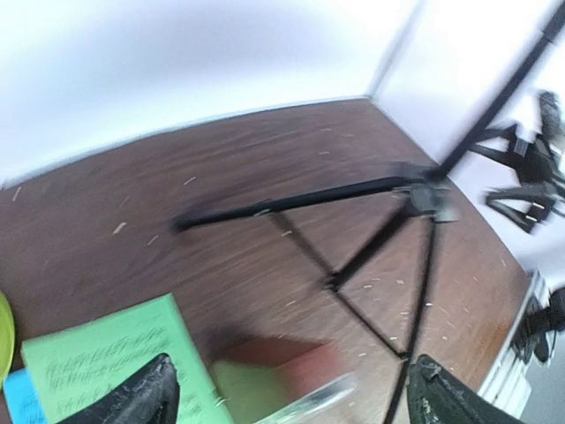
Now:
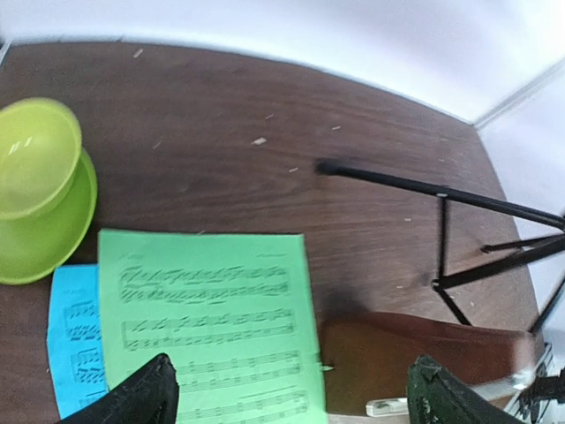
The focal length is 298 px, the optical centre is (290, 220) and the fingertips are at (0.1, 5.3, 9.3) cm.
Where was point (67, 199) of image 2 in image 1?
out of view
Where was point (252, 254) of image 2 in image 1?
[132, 324]
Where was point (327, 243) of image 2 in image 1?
[197, 292]
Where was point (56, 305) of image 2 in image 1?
[13, 403]
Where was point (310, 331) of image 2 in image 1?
[200, 373]
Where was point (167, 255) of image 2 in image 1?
[71, 345]
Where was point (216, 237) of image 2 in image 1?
[102, 320]
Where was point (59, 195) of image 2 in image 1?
out of view
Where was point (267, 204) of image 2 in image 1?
[137, 278]
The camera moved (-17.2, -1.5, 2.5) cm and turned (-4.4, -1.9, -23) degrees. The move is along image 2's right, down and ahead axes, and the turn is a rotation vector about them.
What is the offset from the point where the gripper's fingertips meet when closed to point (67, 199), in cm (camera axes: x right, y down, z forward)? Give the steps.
In image 1: out of view, so can't triangulate
Depth by eye: about 22.0 cm
Right of the camera: about -20.4 cm
Down from the camera: about -2.0 cm
From the fingertips = (right, down, depth) - fingertips = (-20.4, -2.0, 22.0) - (0.1, 5.3, 9.3) = (-20.5, -7.3, 12.7) cm
Between the fingers? no
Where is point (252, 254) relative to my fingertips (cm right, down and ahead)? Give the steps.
In image 1: (132, 324)
Lens distortion: too large to triangulate
Depth by eye: about 29.9 cm
Right of the camera = (x - centre x) * depth / focal length = (252 - 290) * 29.9 / 298 = -3.8 cm
Down from the camera = (y - centre y) * depth / focal length = (254 - 220) * 29.9 / 298 = 3.4 cm
From the fingertips = (right, down, depth) - fingertips = (-3.8, 3.4, 29.9) - (0.1, 5.3, 9.3) = (-3.9, -1.9, 20.6) cm
Between the fingers? no
